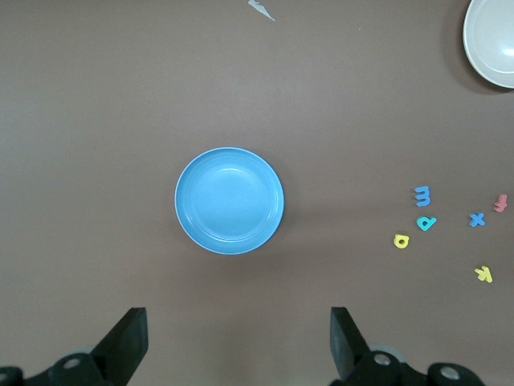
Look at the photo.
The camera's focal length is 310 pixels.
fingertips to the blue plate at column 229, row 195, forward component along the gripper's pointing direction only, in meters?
0.420 meters.
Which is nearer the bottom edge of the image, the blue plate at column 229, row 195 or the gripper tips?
The gripper tips.
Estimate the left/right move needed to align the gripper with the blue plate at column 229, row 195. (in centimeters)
Left by 4.6 centimeters.
